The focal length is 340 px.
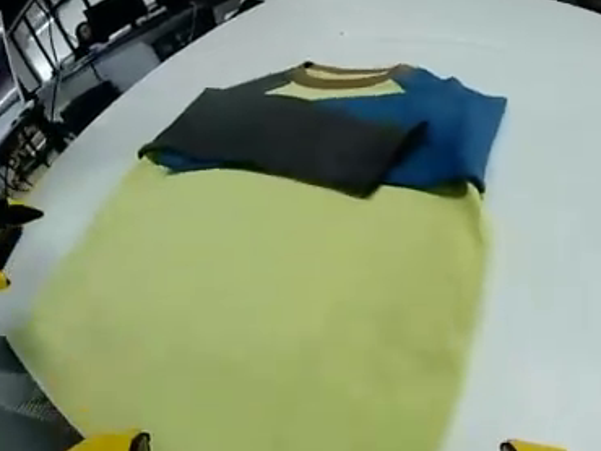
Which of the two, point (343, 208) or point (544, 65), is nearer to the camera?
point (343, 208)

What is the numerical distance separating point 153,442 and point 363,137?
25.6 centimetres

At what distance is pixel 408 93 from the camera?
0.299 metres

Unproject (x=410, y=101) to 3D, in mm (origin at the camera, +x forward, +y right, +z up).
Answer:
(288, 97, 117)

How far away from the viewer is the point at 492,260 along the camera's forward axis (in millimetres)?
167

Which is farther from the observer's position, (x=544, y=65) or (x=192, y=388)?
(x=544, y=65)

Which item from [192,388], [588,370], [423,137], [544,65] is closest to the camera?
[588,370]

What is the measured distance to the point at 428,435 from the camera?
0.391 feet

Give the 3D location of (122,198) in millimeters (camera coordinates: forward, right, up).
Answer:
(319, -182, 34)

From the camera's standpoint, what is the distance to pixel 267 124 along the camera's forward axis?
0.315 meters

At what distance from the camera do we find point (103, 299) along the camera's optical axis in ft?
0.763

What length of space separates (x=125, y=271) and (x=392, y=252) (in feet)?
0.651

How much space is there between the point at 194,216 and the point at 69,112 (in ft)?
8.538

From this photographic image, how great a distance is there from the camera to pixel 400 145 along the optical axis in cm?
24.1

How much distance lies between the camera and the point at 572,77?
290mm

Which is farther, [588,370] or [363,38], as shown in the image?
[363,38]

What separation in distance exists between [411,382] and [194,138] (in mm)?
301

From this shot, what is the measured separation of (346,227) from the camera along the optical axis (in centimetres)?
20.9

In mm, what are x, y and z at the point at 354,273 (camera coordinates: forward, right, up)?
(186, 30, -26)

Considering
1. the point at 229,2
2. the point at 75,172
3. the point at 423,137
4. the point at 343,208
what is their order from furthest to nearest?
1. the point at 229,2
2. the point at 75,172
3. the point at 423,137
4. the point at 343,208

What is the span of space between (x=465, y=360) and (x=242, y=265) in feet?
0.462

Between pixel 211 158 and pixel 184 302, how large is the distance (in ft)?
0.479

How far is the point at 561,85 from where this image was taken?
0.916ft
